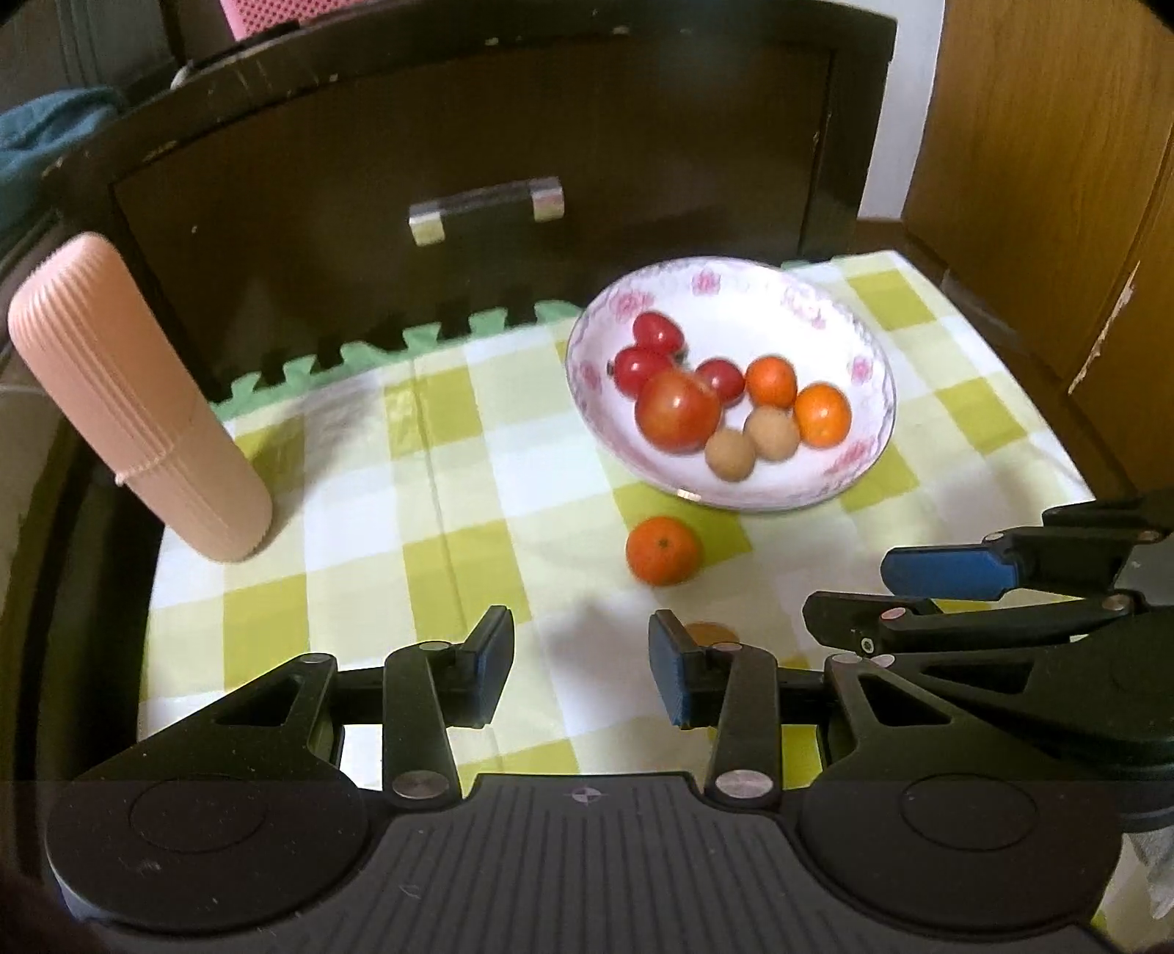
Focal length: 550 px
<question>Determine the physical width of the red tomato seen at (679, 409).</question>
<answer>4.0 centimeters</answer>
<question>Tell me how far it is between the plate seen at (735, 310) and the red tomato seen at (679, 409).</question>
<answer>12.2 centimeters</answer>
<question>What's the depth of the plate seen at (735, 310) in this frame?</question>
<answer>33.5 centimeters</answer>
